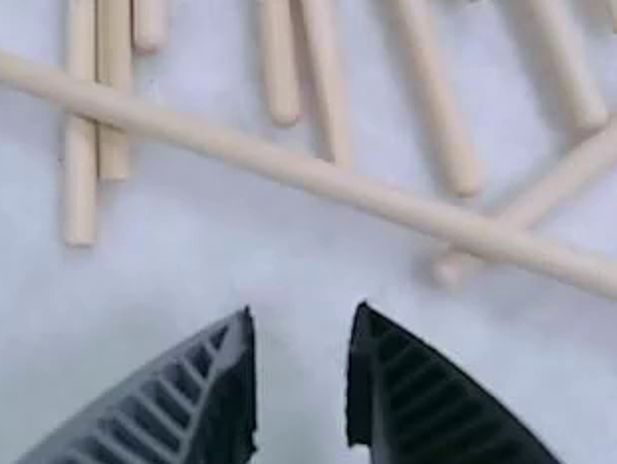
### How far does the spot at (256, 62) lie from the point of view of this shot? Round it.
about 18 centimeters

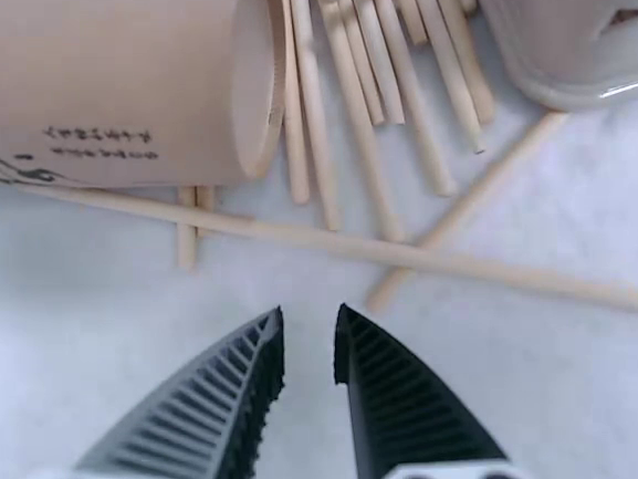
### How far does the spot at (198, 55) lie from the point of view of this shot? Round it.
about 10 centimeters

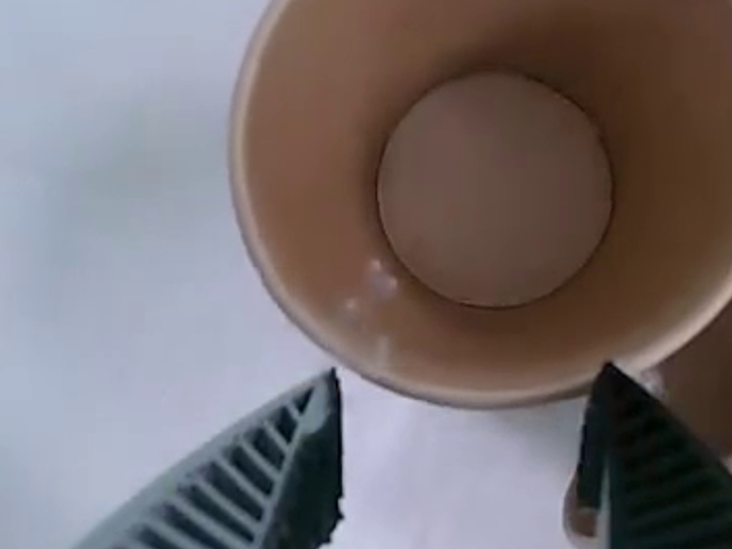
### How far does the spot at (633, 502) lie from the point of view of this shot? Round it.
about 11 centimeters

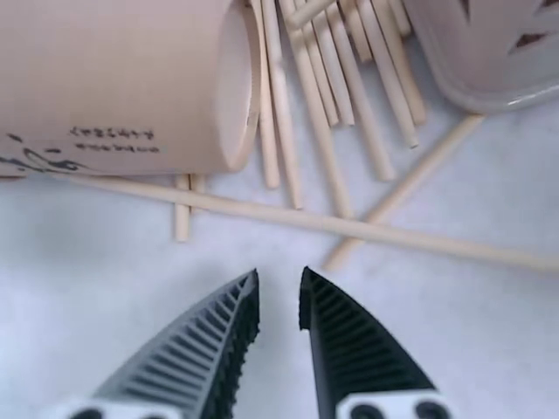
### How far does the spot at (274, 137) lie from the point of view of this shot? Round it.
about 18 centimeters

